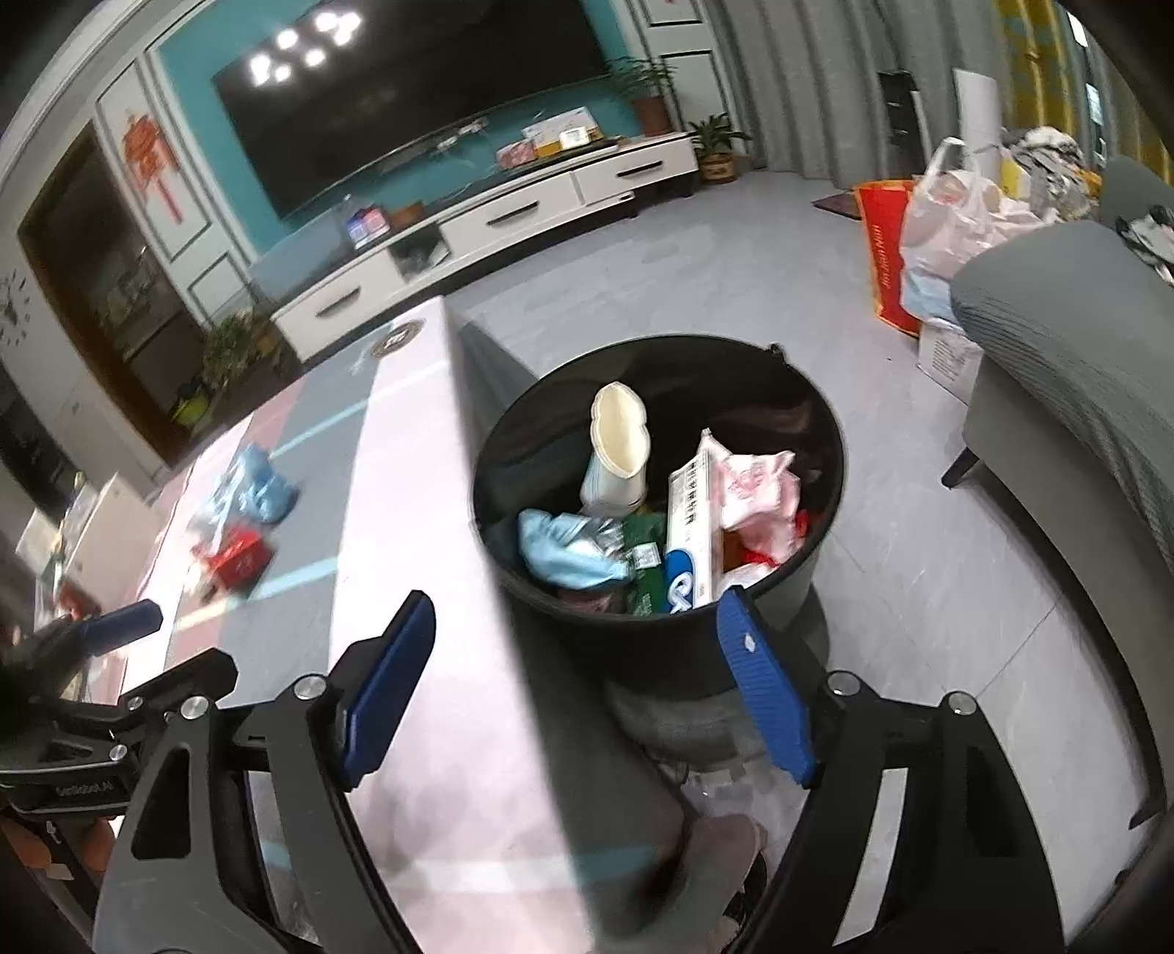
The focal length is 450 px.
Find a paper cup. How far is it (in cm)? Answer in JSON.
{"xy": [618, 448], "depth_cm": 31.0}
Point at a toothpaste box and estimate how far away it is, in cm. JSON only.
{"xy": [690, 536], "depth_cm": 29.5}
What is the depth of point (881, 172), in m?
1.297
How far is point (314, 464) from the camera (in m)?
0.393
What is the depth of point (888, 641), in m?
0.484
